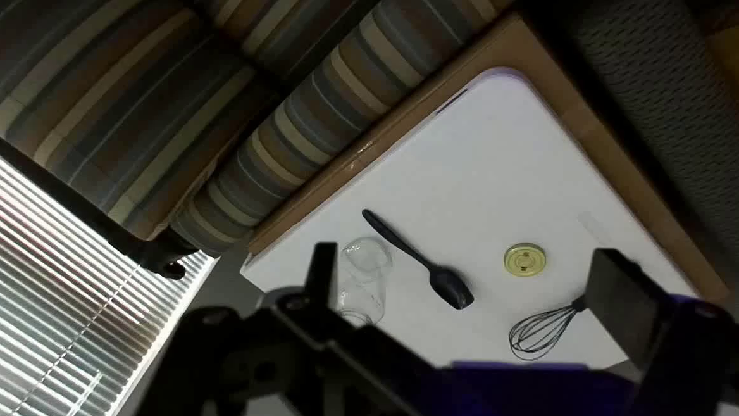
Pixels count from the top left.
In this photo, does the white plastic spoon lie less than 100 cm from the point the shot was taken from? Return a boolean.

The camera can't see the white plastic spoon from here.

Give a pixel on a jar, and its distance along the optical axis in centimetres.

(363,289), 70.3 cm

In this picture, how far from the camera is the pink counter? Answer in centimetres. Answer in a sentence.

No pink counter in view, so I can't say.

